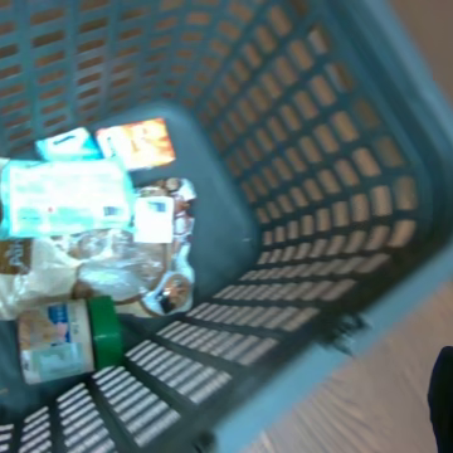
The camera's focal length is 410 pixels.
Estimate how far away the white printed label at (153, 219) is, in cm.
42.8
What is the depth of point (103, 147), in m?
0.435
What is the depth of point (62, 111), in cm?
39.1
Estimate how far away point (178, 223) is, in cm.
43.7
